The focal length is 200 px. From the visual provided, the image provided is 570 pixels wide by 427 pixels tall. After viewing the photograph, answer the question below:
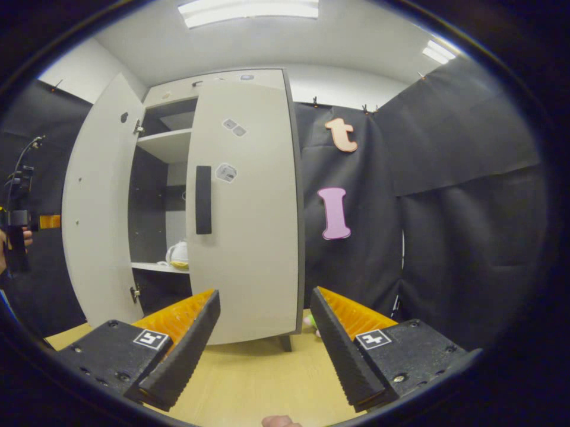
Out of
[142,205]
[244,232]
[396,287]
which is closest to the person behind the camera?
[244,232]

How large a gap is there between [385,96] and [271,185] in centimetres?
163.1

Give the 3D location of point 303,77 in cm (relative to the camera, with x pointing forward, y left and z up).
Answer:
(117.3, -20.0, 126.0)

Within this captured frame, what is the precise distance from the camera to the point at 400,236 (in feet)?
3.29

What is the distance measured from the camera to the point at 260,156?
0.43 metres

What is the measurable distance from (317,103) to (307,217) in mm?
913

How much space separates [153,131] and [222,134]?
376mm

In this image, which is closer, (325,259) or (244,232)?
(244,232)

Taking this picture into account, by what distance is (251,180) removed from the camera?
16.42 inches

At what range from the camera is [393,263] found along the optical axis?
99.2 cm

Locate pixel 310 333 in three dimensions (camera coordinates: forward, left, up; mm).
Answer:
(554, -106, -484)

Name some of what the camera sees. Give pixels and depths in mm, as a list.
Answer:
- shoe cabinet (177,89): 460 mm
- white shoe (177,255): 421 mm

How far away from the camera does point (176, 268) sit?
417mm

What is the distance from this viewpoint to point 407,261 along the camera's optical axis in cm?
94.3

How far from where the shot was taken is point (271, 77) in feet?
1.62

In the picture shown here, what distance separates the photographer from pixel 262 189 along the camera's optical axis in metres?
0.42

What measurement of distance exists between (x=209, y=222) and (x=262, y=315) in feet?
0.91
